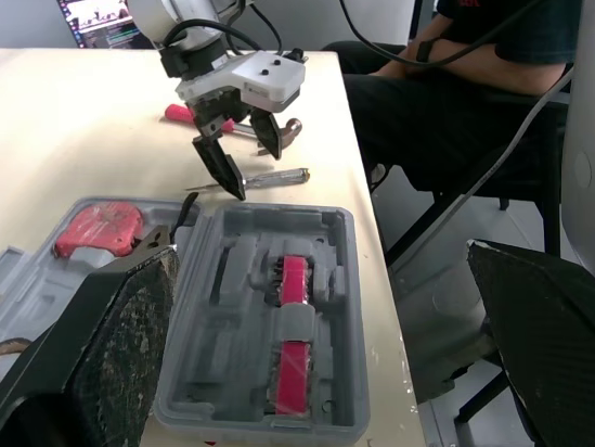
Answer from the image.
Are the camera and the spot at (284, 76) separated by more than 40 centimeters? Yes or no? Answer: No.
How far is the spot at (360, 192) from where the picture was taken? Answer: Around 40.9 centimeters.
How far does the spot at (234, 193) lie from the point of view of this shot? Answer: Around 38.8 centimeters.
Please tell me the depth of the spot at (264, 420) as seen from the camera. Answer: Around 22.3 centimeters.
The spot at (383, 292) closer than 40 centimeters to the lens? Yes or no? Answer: Yes.
